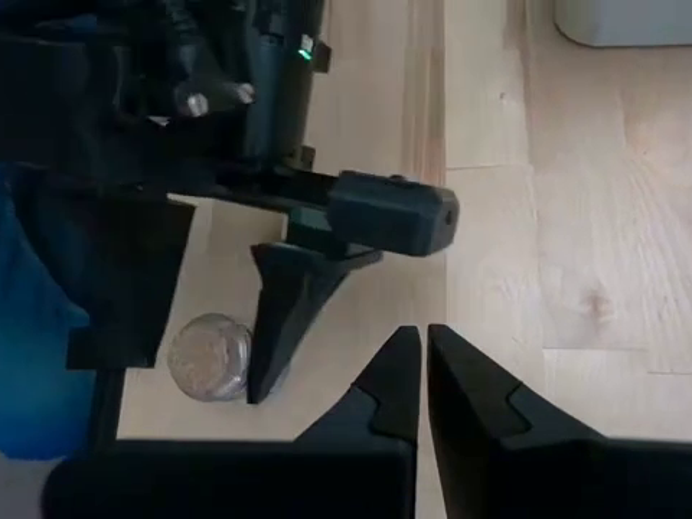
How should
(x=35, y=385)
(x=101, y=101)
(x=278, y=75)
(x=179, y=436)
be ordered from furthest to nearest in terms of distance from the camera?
(x=35, y=385)
(x=179, y=436)
(x=278, y=75)
(x=101, y=101)

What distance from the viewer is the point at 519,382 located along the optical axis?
0.07 metres

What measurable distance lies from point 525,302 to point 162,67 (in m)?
0.19

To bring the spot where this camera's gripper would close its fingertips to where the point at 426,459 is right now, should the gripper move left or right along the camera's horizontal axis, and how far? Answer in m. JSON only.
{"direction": "right", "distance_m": 0.021}

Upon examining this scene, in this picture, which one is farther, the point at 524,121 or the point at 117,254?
the point at 524,121

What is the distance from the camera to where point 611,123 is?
0.777ft

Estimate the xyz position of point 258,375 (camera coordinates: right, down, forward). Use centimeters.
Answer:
(-3.3, 4.5, 18.3)

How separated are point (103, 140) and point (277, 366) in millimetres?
103

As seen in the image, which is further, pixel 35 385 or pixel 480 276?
pixel 35 385

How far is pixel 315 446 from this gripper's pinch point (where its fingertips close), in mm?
75

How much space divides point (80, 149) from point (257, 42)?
0.07m

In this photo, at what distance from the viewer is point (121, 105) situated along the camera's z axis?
12.0 cm

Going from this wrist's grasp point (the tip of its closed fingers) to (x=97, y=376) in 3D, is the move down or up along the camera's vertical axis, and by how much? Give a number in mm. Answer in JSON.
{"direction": "down", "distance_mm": 50}

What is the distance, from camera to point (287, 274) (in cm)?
15.9

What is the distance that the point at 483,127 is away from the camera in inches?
10.05

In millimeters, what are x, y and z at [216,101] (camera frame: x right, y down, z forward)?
(-37, -45, 136)

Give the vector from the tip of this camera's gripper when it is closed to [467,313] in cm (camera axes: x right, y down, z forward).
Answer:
(4.4, 0.9, 12.6)

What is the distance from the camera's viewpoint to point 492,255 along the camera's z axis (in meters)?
0.24

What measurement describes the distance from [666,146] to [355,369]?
197 mm

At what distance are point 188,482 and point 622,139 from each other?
0.866 feet

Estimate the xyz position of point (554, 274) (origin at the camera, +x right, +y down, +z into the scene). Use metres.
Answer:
(0.105, 0.008, 0.227)

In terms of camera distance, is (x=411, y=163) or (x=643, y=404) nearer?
(x=643, y=404)

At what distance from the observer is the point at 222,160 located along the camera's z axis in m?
0.16

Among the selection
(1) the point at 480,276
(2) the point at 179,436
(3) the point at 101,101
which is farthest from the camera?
(2) the point at 179,436

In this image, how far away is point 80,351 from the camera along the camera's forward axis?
285 millimetres

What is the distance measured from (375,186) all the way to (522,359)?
132 millimetres

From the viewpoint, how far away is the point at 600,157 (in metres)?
0.23
